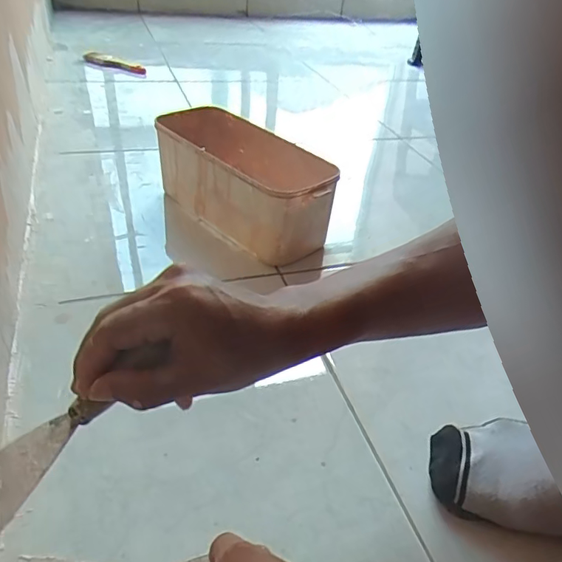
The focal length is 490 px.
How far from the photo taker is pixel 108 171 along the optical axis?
32.17 inches

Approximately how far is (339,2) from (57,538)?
82.58 inches

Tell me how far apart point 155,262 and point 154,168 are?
0.247 m

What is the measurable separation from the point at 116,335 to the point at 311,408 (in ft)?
0.816

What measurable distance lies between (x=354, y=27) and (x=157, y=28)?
0.765m

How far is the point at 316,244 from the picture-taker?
67.2 centimetres

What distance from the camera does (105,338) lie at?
0.268 metres

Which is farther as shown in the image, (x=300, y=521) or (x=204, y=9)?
(x=204, y=9)

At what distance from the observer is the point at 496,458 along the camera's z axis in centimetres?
40.3

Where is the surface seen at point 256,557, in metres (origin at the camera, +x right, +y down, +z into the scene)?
(-0.013, 0.153, 0.262)

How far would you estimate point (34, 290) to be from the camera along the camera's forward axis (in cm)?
56.8

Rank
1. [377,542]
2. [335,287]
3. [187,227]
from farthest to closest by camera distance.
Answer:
[187,227] > [377,542] > [335,287]

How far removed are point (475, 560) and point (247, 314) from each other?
10.62 inches

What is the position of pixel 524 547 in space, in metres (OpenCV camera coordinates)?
(0.193, 0.211, 0.372)

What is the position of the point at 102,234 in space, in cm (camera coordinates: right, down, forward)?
(-24.1, -6.2, 67.2)

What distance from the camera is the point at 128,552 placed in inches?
13.86

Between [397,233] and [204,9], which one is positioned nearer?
[397,233]

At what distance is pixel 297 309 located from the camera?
31.3 centimetres

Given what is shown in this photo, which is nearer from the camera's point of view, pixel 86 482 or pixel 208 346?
pixel 208 346

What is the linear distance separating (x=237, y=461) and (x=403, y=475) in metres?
0.147

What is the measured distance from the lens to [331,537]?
0.372m

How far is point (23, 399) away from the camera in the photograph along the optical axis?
0.453 metres

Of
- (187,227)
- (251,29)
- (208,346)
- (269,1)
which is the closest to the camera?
(208,346)
